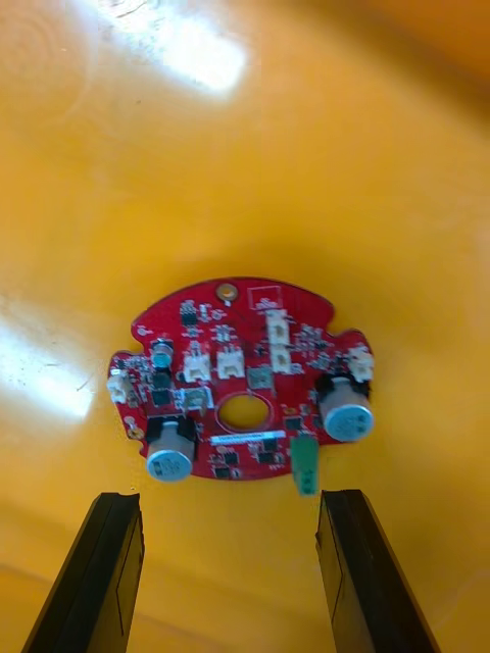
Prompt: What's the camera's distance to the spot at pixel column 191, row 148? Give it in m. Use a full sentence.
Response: The camera is separated from the spot at pixel column 191, row 148 by 0.123m.

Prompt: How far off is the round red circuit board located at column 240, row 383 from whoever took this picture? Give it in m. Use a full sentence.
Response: The camera is separated from the round red circuit board located at column 240, row 383 by 0.138m.

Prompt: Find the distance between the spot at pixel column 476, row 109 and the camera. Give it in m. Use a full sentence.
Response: The spot at pixel column 476, row 109 has a depth from the camera of 0.118m.

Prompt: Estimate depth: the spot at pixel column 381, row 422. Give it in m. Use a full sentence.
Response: The spot at pixel column 381, row 422 appears at a camera distance of 0.156m.

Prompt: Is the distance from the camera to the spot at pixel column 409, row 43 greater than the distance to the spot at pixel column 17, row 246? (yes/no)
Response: No.

